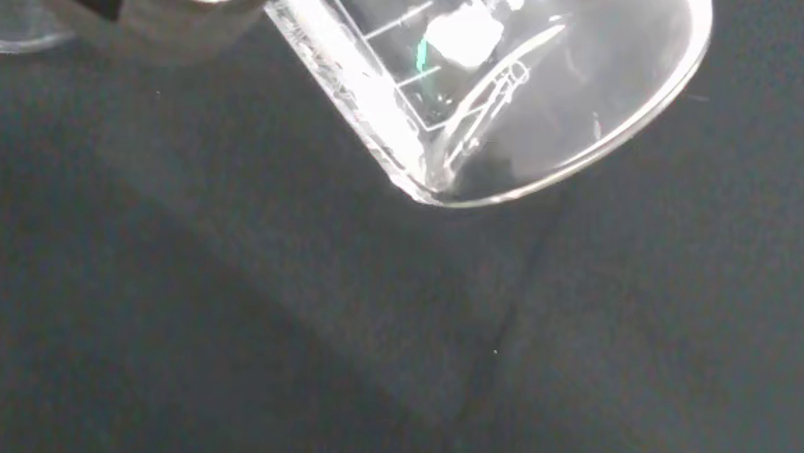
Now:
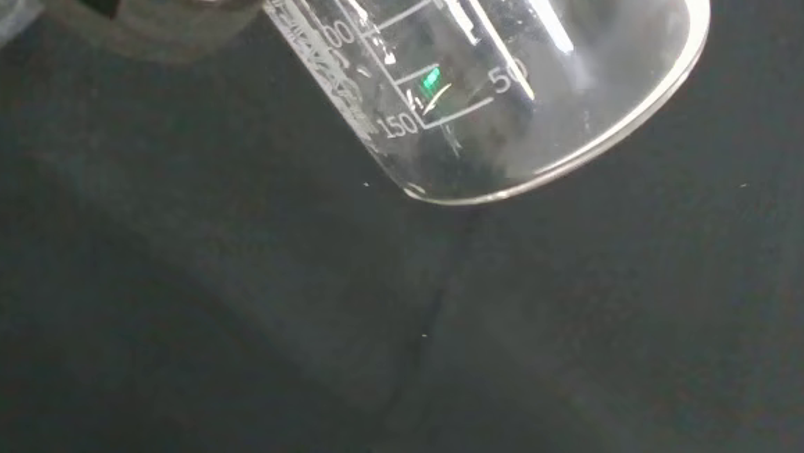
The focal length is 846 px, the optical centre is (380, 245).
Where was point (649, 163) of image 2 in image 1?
[741, 175]
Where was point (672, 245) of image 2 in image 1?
[771, 263]
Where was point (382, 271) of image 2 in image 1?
[448, 282]
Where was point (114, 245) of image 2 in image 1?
[164, 247]
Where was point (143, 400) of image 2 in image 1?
[193, 410]
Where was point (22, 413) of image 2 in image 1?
[66, 418]
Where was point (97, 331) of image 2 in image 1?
[146, 335]
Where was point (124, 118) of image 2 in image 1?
[175, 119]
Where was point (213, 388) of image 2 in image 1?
[266, 399]
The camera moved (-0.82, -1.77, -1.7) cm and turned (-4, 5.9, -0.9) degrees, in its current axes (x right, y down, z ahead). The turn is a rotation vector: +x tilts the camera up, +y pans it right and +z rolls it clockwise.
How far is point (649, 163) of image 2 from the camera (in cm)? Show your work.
Same point in image 1: (741, 175)
Lens distortion: small
Without the rotation = (741, 175) rotated by (4, -5.9, 0.9) degrees = (646, 124)
Disparity in y = 124 - 163 = -39 px
Pixels from centre = 124 - 245 = -121 px
Depth = (focal length · move down - pixels from centre · move ahead) / disparity = (846 · (-1.77) - (-121) · (-1.7)) / (-39) = (-1497.42 - 205.7) / (-39) = -1703.12 / (-39) = 43.7 cm
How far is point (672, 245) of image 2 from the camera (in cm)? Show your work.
Same point in image 1: (771, 263)
Lens distortion: small
Without the rotation = (771, 263) rotated by (4, -5.9, 0.9) degrees = (670, 210)
Disparity in y = 210 - 245 = -35 px
Pixels from centre = 210 - 245 = -35 px
Depth = (focal length · move down - pixels from centre · move ahead) / disparity = (846 · (-1.77) - (-35) · (-1.7)) / (-35) = (-1497.42 - 59.5) / (-35) = -1556.92 / (-35) = 44.5 cm
